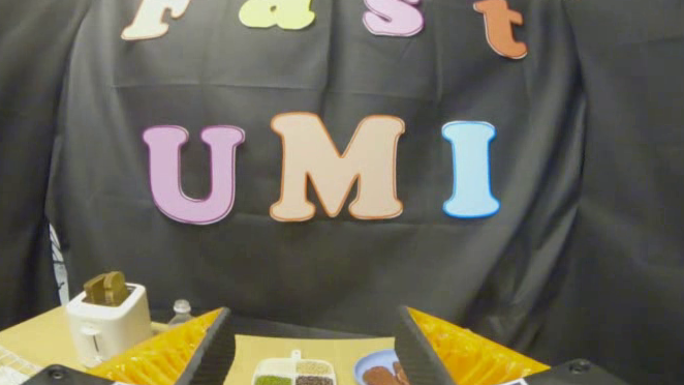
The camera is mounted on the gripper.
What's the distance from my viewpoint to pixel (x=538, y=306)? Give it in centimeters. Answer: 86.1 centimeters
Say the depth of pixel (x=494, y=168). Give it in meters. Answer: 0.871 meters
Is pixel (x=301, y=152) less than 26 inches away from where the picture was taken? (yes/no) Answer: no
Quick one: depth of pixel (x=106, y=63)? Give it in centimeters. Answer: 80.8 centimeters
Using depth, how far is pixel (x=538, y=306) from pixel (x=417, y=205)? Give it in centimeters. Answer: 55.2 centimeters
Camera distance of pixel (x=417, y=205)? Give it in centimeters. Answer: 86.4 centimeters
